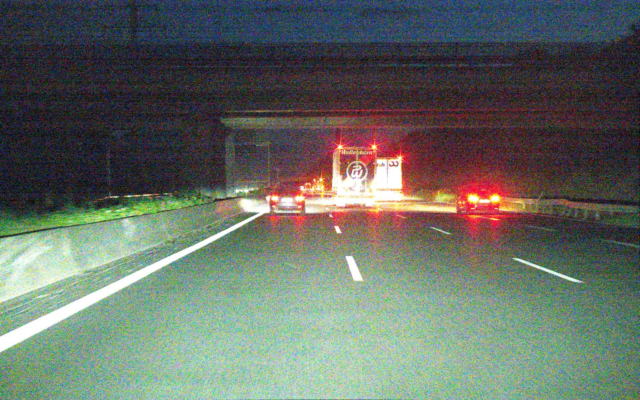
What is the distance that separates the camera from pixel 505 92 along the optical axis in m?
50.6

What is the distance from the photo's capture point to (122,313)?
14.0m

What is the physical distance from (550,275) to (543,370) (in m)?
10.2

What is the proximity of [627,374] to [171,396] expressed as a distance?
12.4 feet

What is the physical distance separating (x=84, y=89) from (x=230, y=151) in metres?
11.8

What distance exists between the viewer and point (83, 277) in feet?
62.3

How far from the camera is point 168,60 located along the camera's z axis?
48156mm

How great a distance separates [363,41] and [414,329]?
3653cm

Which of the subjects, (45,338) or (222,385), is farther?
(45,338)

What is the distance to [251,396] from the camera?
8.40m

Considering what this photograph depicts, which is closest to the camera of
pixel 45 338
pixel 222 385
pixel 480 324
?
pixel 222 385

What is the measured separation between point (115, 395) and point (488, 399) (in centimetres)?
273

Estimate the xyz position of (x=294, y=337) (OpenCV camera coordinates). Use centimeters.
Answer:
(-24, 143, 1166)

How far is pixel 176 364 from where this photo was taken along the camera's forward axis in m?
9.92

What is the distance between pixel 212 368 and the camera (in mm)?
9693

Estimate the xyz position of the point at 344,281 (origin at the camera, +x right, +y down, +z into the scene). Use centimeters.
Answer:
(42, 137, 1831)

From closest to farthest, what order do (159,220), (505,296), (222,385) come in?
(222,385)
(505,296)
(159,220)

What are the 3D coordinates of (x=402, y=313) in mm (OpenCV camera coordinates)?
(1013, 1397, 13627)

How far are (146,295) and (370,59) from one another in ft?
109

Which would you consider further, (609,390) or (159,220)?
(159,220)

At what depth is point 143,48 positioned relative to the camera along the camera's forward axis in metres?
48.0

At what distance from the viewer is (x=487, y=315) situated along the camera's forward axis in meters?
13.7

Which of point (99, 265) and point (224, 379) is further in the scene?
point (99, 265)
